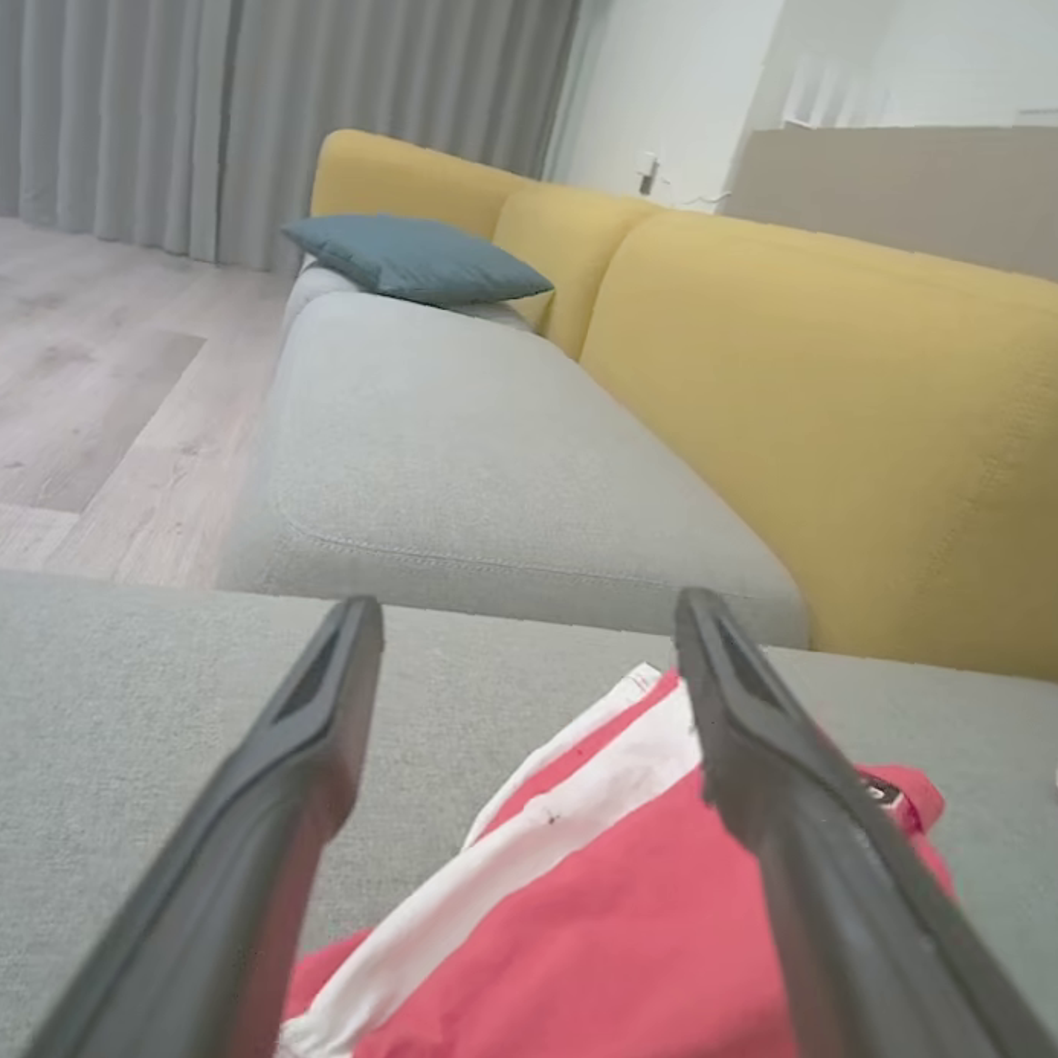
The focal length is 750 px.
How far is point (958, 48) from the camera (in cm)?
150.3
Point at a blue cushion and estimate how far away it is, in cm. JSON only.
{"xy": [411, 260], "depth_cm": 161.0}
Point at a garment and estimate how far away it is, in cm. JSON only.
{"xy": [574, 950], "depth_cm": 22.7}
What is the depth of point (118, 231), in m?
3.29
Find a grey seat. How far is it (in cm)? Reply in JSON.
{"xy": [466, 489], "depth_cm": 69.9}
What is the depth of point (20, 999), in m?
0.21
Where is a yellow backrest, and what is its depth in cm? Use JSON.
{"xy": [954, 423], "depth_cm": 67.7}
